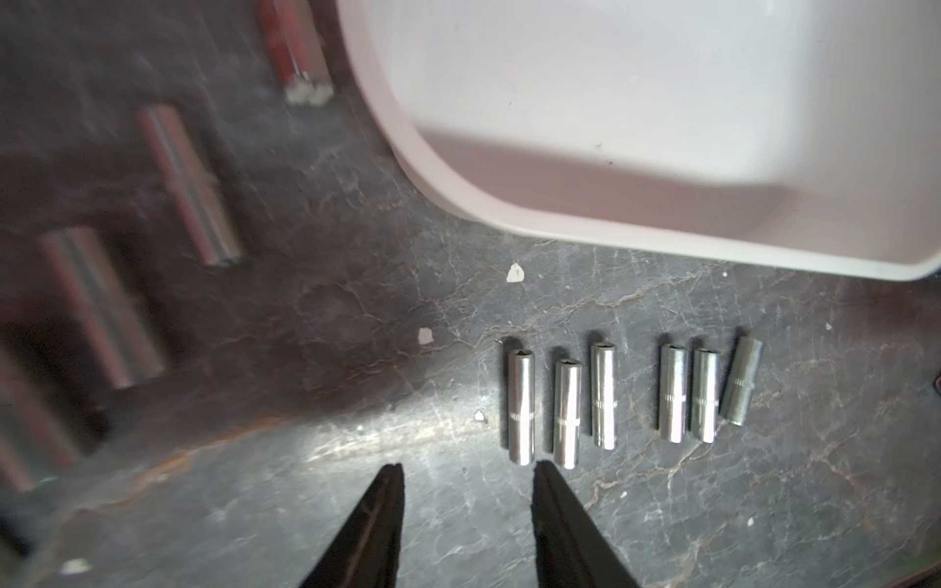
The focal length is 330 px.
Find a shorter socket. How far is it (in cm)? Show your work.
Location: (566, 366)
Opposite edges: (564, 468), (569, 358)
Size in pixels = sqrt((569 - 564)^2 + (468 - 358)^2) = 110 px
Real size: about 5.2 cm
Depth = focal length * real size / size in pixels = 330 * 5.2 / 110 = 15.6 cm
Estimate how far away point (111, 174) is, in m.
0.111
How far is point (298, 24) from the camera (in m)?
0.109
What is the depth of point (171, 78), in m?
0.113
